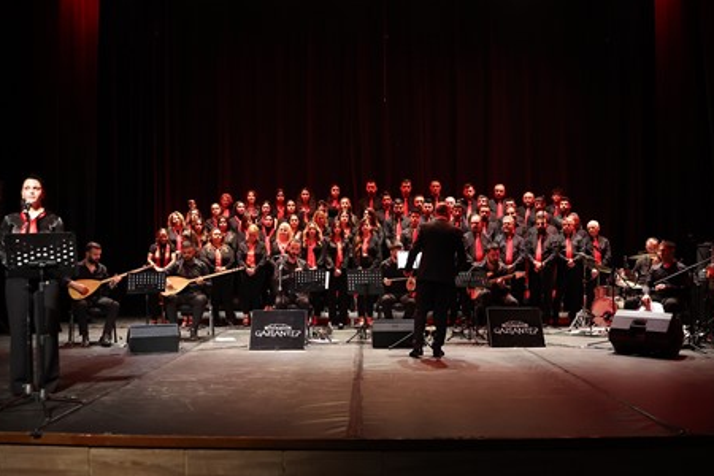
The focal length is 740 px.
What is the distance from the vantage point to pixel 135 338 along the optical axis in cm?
931

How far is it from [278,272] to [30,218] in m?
5.23

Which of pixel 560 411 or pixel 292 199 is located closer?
pixel 560 411

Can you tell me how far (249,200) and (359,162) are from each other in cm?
295

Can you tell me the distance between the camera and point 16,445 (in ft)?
15.5

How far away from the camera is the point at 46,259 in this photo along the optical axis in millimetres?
5754

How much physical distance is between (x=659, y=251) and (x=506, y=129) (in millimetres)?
6119

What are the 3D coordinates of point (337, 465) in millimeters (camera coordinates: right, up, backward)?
(-124, -1423, -4606)

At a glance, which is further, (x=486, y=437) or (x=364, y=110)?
(x=364, y=110)

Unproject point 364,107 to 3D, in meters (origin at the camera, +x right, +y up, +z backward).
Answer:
(0.15, 2.82, -16.14)

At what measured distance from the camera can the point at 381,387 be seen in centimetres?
675

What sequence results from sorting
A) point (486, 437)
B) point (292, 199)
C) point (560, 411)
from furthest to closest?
point (292, 199) > point (560, 411) > point (486, 437)

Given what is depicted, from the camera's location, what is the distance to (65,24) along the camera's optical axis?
14.5m

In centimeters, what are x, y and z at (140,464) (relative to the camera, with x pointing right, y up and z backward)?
(-137, -143, -463)

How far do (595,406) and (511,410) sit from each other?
0.70 meters

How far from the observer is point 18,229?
621 cm

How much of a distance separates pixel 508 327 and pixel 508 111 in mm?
7552

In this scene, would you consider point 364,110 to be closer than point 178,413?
No

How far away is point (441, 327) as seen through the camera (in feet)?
27.9

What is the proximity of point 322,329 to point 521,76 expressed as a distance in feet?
25.3

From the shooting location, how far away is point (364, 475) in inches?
181

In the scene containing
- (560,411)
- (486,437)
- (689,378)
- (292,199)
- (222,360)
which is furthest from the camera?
(292,199)

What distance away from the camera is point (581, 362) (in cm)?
835
